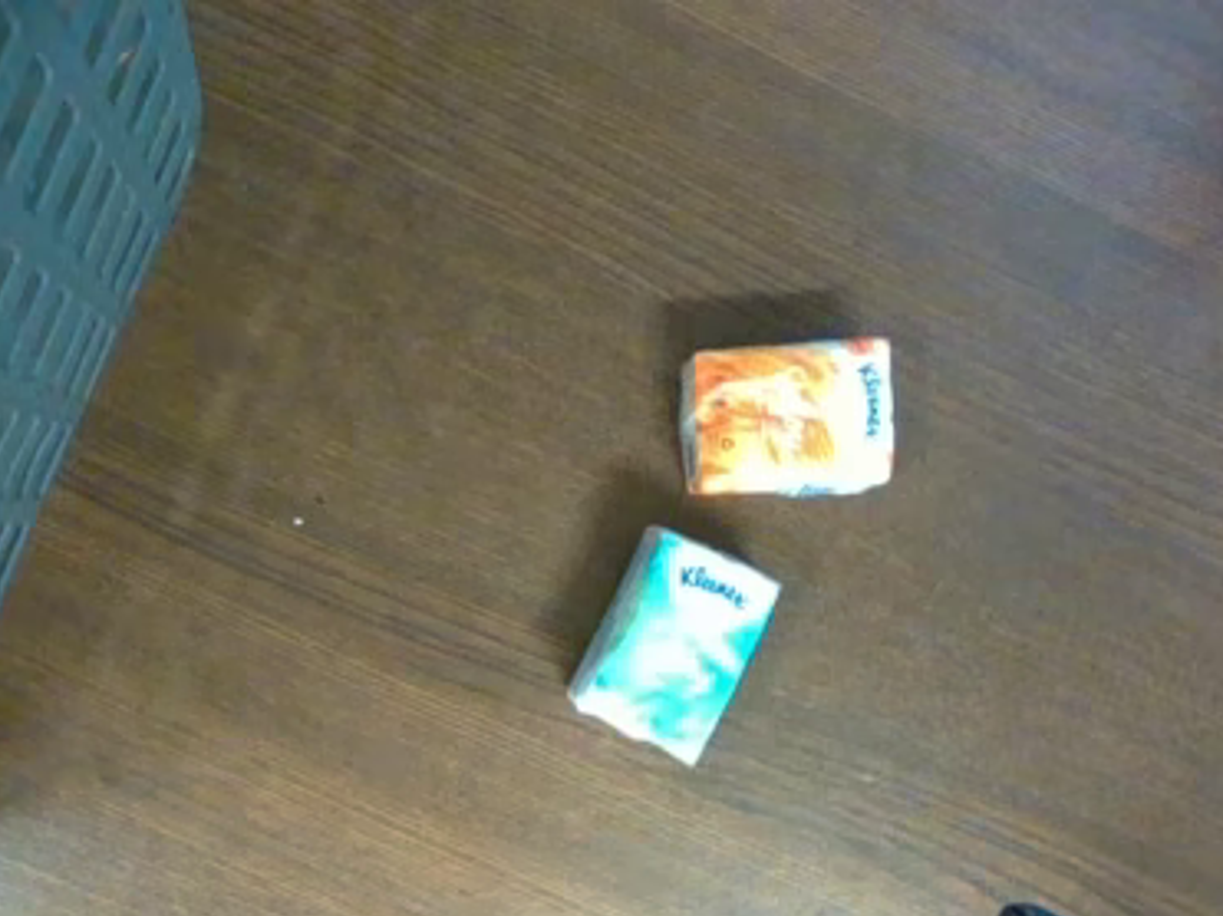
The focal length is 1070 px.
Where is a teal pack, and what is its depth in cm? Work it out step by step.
Pixel: (680, 630)
Endpoints: (629, 735), (718, 555)
Size in the image = sqrt((718 - 629)**2 + (735 - 555)**2) = 201 px
Physical size ~ 7.4 cm
Distance = focal length * physical size / size in the image = 1070 * 7.4 / 201 = 39.4 cm
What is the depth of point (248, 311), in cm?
41.5
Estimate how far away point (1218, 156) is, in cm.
42.4
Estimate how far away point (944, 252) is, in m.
0.423
